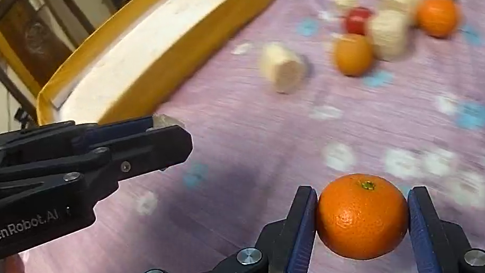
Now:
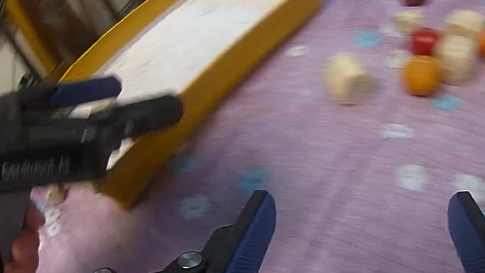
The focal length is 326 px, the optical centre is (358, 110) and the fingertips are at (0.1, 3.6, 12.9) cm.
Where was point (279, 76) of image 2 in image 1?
[220, 72]
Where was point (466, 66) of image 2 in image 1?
[396, 39]
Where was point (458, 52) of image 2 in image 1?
[385, 26]
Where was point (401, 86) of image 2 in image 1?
[334, 68]
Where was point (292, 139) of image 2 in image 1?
[227, 130]
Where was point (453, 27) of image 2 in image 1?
[385, 3]
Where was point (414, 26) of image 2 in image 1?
[350, 8]
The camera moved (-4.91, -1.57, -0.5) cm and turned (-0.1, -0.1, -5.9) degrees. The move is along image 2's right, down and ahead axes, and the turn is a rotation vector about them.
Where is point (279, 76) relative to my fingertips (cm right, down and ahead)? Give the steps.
Same point in image 1: (220, 72)
Lens distortion: too large to triangulate
Estimated depth ≈ 28.9 cm
Right of the camera = (x - centre x) · depth / focal length = (279 - 358) · 28.9 / 326 = -7.0 cm
Down from the camera = (y - centre y) · depth / focal length = (76 - 110) · 28.9 / 326 = -3.0 cm
Offset = (right, down, depth) - fingertips = (-7.0, -3.0, 28.9) - (0.1, 3.6, 12.9) = (-7.1, -6.6, 16.0) cm
Is that point where the fingertips would close? no
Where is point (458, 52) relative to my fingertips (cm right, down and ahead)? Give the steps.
Same point in image 1: (385, 26)
Lens distortion: small
With the camera's turn undone = (385, 26) rotated by (0.1, 0.1, 5.9) degrees = (394, 29)
Shift in x = 394 - 458 = -64 px
Pixels from centre = 394 - 358 = 36 px
Depth = (focal length · move right - pixels from centre · move ahead) / shift = (326 · (-4.91) - 36 · (-0.5)) / (-64) = (-1600.66 - (-18)) / (-64) = -1582.66 / (-64) = 24.7 cm
Right of the camera ≈ 7.9 cm
Down from the camera ≈ -4.6 cm
Offset = (right, down, depth) - fingertips = (7.9, -4.6, 24.7) - (0.1, 3.6, 12.9) = (7.8, -8.2, 11.8) cm
Is that point where the fingertips would close? no
